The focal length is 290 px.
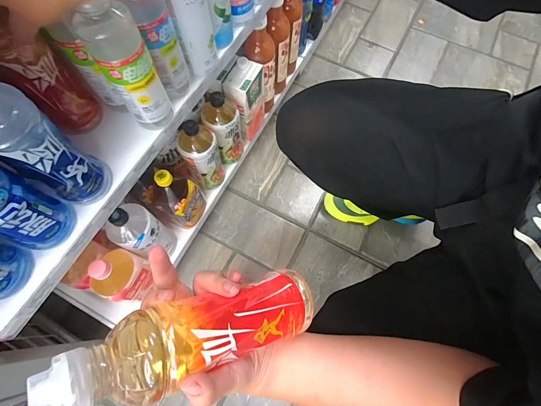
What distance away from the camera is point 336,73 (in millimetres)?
1033

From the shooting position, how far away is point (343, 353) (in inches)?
12.16

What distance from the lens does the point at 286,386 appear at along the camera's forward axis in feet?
0.999

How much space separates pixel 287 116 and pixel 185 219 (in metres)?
0.361

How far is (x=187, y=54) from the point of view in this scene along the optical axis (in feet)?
1.540

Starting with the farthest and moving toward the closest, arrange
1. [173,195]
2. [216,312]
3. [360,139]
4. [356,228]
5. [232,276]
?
[356,228] > [173,195] > [360,139] > [232,276] > [216,312]

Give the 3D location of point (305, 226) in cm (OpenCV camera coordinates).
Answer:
(10.0, 6.6, 83.6)

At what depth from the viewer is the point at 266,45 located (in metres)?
0.670

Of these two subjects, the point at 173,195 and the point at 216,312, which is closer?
the point at 216,312

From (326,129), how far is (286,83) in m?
0.553

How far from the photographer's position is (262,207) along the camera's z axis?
2.799ft

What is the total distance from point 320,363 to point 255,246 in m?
0.522

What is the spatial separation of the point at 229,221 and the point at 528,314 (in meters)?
0.669

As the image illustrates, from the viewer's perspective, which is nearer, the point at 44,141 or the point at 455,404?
the point at 455,404

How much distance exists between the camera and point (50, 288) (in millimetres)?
391

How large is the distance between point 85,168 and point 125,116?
0.143 meters

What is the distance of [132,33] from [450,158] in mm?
444

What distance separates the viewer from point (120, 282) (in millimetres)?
521

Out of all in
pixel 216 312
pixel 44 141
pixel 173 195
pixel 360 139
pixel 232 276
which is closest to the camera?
pixel 216 312

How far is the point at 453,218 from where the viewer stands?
1.369ft

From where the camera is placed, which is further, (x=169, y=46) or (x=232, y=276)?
(x=169, y=46)

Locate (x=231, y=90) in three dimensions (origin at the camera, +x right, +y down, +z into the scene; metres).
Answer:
(-0.087, -0.253, 0.657)

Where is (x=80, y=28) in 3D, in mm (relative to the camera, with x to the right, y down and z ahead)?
(-207, -190, 318)
